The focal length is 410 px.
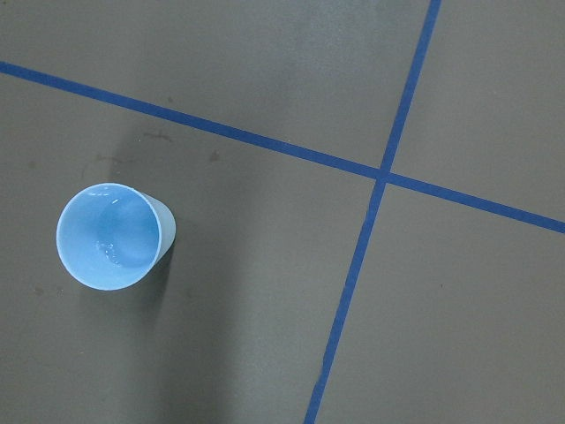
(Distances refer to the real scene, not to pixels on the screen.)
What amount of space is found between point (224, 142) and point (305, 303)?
0.166m

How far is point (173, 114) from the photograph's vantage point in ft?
1.218

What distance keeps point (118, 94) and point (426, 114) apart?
28.3cm

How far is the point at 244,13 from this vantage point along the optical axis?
37.0 centimetres

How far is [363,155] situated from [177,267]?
0.200 metres

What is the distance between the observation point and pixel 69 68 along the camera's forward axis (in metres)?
0.367

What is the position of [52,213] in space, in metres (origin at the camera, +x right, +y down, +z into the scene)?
(-0.211, 0.003, 0.373)

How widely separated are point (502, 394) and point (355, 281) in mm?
180

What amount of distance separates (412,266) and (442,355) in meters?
0.090

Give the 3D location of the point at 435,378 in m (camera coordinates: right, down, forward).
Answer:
(0.145, 0.159, 0.386)

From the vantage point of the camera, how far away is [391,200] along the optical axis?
380 mm

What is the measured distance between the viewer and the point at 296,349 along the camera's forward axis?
38.1 centimetres

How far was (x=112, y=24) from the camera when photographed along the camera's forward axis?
367 millimetres

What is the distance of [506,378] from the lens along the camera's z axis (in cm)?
38.8

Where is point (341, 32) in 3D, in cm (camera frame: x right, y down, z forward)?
(5.4, -16.3, 37.3)

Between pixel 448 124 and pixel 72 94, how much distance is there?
1.135 feet

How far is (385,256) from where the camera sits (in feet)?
1.250

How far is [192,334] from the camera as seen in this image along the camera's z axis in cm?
37.8
